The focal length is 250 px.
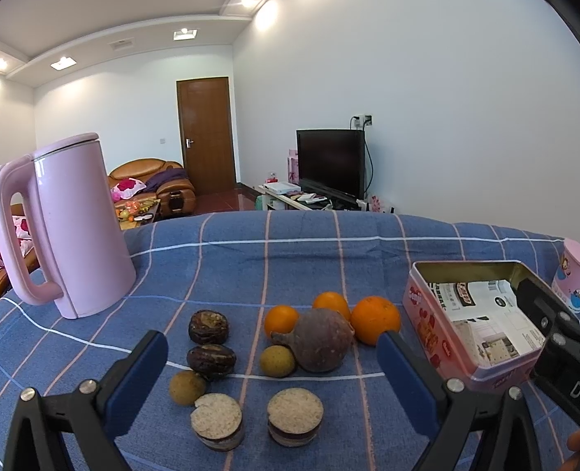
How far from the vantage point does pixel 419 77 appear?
1050 millimetres

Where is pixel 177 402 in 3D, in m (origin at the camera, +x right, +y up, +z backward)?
(-0.080, -0.119, -0.138)

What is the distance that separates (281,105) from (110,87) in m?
2.931

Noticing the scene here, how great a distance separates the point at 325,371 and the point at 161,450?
0.445 feet

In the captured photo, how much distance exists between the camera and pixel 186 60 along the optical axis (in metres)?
3.224

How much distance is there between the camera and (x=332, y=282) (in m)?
0.283

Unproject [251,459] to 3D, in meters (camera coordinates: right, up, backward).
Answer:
(-0.021, -0.137, -0.108)

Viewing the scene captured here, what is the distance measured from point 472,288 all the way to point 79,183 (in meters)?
0.484

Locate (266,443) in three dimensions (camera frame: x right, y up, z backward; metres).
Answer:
(-0.013, -0.132, -0.120)

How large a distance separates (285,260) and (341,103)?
1.766m

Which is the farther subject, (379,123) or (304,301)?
(379,123)

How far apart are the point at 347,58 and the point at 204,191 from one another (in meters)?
3.276

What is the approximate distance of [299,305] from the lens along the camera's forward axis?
0.257 metres

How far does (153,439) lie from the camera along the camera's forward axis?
109 mm

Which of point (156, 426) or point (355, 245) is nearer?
point (156, 426)

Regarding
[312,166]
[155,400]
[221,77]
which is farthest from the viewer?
[221,77]

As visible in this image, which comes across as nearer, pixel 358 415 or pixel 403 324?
pixel 358 415

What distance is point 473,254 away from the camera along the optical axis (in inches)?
11.25

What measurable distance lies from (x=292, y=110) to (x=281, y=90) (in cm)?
35.8

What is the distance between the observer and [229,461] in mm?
104

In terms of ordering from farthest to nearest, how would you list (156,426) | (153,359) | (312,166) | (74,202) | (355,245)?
(312,166), (355,245), (74,202), (156,426), (153,359)

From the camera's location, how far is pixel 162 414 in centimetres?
13.0

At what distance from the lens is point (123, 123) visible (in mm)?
3083
